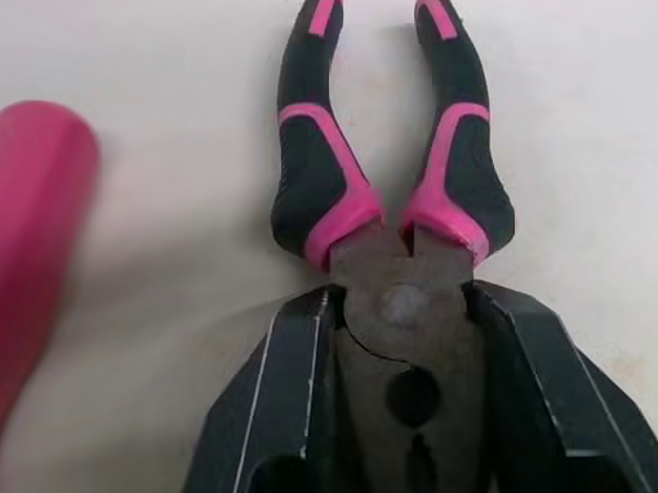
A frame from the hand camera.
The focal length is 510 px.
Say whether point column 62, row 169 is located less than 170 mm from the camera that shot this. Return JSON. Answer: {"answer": true}
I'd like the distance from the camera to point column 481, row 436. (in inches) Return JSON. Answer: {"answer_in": 2.8}
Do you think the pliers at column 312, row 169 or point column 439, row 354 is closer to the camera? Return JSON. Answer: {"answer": "point column 439, row 354"}
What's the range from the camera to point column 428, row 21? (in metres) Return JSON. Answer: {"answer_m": 0.134}
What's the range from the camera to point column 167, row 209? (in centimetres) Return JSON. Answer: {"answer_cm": 12.1}
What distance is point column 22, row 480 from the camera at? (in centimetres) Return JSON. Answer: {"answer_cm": 8.8}
